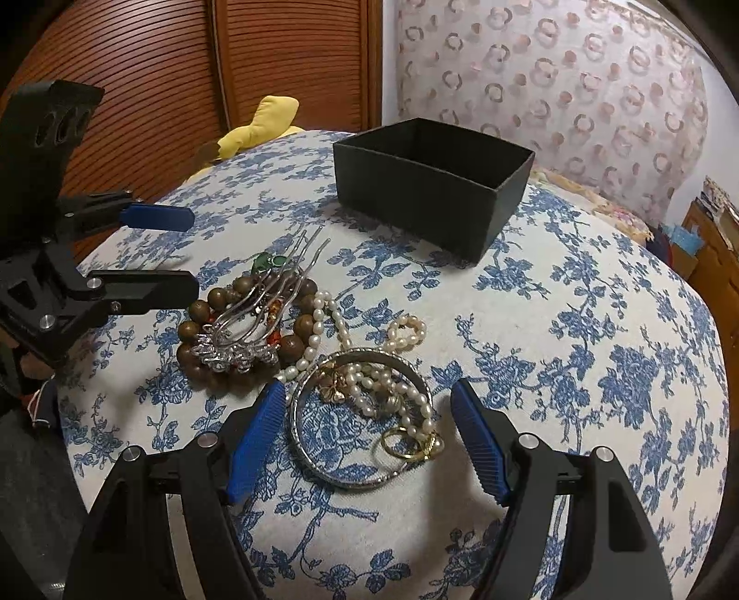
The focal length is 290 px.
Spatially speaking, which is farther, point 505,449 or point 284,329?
point 284,329

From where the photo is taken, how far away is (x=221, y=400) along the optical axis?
0.409 feet

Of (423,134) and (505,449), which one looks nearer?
(505,449)

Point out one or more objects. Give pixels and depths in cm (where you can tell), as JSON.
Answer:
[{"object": "silver bangle", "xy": [324, 457]}, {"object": "yellow plush toy", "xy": [259, 125], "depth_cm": 53.3}, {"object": "open black box", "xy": [434, 180], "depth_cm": 15.7}, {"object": "brown wooden bead bracelet", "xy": [196, 316]}, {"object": "brown slatted doors", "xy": [185, 69]}, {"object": "pearl strand", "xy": [365, 383]}]

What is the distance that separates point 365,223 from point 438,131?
0.137 metres

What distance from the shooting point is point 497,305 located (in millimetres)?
158

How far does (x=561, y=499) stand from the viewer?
0.281 feet

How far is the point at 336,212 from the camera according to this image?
0.736 ft

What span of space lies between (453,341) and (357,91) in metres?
1.345

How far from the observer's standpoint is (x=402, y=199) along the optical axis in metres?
0.183

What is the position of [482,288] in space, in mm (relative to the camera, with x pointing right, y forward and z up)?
(71, 166, 14)

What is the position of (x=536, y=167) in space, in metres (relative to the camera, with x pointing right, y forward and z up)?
(0.774, 1.022, 0.662)

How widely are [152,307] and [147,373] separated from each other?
71 millimetres

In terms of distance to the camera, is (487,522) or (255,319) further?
(255,319)

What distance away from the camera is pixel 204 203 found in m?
0.260

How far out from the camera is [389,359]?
0.408 feet

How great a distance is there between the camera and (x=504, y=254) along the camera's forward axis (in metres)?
0.188

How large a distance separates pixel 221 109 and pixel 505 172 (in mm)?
889
